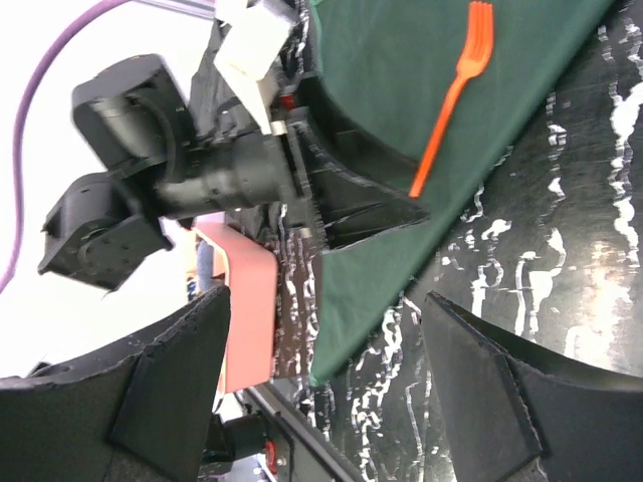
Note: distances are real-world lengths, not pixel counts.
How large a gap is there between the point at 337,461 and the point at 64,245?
392mm

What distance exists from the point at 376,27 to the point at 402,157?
149 millimetres

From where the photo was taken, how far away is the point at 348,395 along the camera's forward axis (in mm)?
453

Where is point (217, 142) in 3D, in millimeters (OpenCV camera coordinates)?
(-79, -75, 286)

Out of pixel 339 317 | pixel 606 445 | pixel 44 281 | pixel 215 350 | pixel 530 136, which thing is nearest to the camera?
pixel 606 445

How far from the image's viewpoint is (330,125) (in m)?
0.31

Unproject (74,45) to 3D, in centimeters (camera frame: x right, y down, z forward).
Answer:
(-44.5, -35.5, 69.1)

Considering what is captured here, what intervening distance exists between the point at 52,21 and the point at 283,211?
0.54 meters

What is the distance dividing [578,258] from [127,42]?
81.8cm

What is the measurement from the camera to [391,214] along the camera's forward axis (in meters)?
0.28

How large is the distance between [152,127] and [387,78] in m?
0.23

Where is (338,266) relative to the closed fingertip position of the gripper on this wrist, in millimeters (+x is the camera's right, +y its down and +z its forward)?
(16, 5, 308)

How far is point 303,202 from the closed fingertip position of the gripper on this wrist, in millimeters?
128

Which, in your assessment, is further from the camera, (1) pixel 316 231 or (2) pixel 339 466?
(2) pixel 339 466

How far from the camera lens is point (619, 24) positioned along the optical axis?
211 mm

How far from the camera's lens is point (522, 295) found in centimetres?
26.5

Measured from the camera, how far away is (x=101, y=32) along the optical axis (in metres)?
0.71

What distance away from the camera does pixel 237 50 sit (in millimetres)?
227

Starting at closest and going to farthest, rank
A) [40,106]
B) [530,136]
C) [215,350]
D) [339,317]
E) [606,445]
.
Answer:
[606,445]
[215,350]
[530,136]
[339,317]
[40,106]

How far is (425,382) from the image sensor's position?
1.136 feet

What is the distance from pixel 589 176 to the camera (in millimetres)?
227

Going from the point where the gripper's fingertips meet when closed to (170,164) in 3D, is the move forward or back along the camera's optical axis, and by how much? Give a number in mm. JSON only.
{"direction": "forward", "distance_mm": 117}

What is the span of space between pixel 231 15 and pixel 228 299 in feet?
0.56

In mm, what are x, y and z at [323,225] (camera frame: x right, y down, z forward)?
(-2, -14, 273)

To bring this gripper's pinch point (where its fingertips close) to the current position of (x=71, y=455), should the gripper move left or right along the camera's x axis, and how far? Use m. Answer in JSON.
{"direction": "left", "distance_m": 0.038}

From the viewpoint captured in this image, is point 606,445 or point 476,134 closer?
point 606,445

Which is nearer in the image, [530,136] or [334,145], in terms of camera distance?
[530,136]
